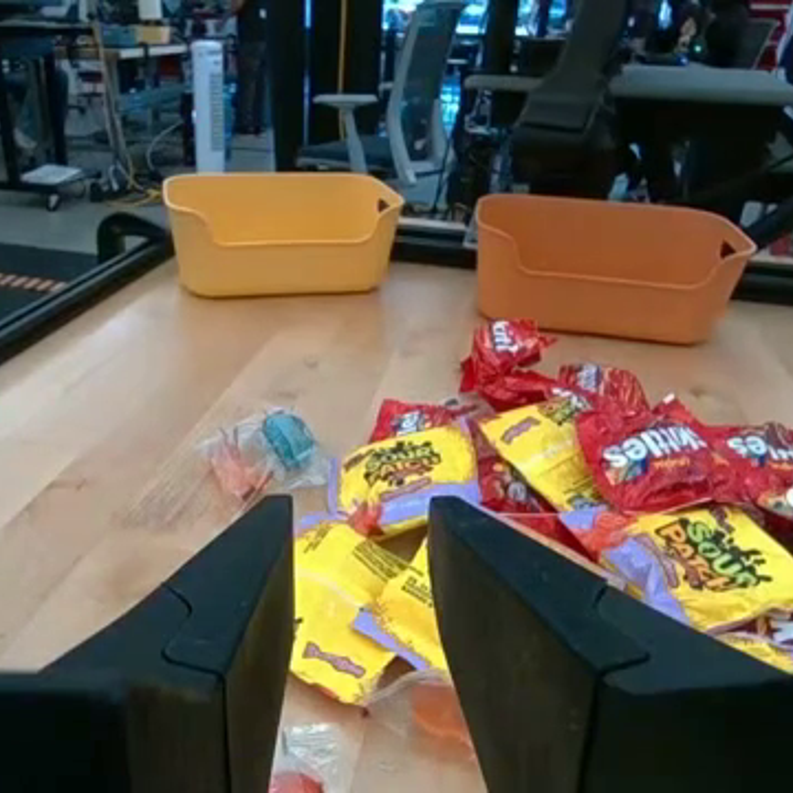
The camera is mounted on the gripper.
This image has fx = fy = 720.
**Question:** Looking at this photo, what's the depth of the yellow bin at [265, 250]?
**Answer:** 59 cm

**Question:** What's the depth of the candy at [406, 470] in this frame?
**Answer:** 35 cm

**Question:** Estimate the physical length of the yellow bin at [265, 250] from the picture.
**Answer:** 19 cm

